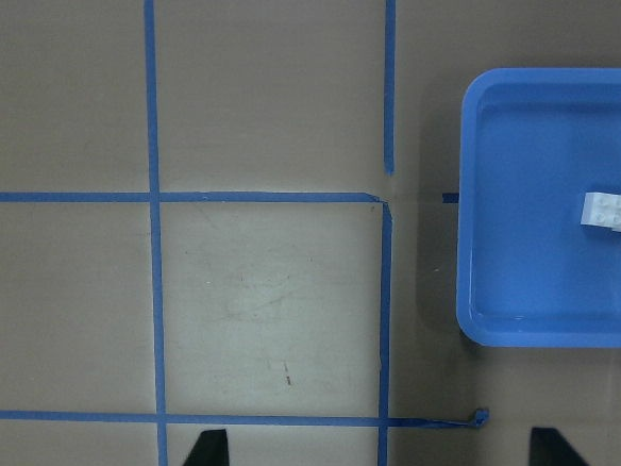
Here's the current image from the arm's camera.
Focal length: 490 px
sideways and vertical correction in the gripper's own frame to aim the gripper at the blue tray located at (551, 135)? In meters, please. Move 0.193 m to the right and 0.140 m up.
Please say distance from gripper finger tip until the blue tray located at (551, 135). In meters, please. Close to 0.426 m.
